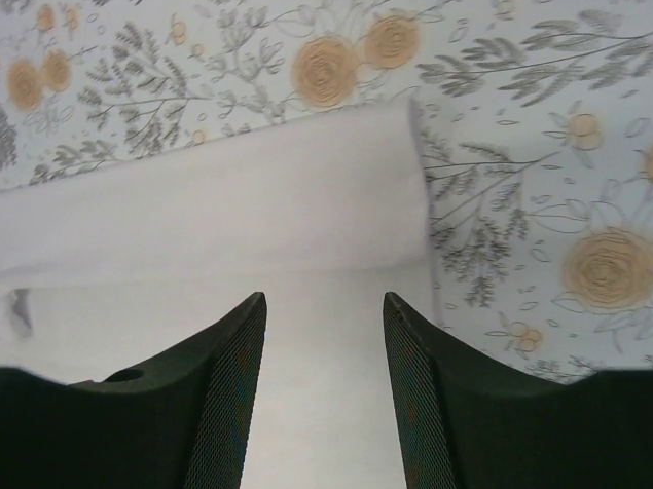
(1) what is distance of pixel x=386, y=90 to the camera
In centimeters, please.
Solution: Estimated at 22.0 cm.
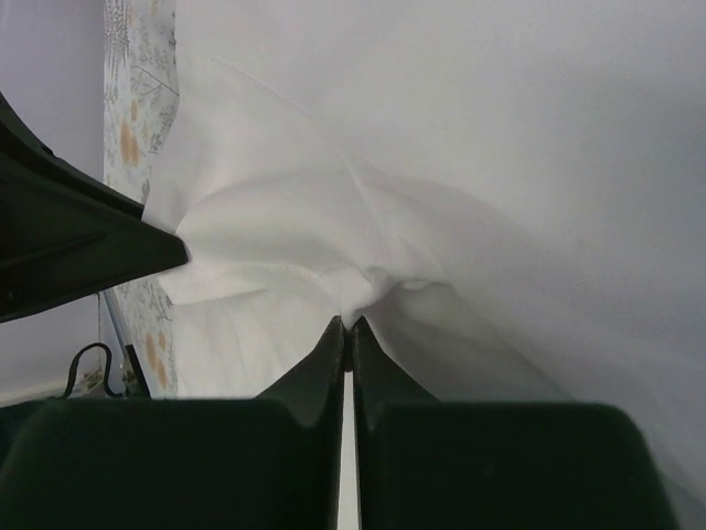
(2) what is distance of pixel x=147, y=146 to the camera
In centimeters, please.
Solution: Estimated at 38.4 cm.
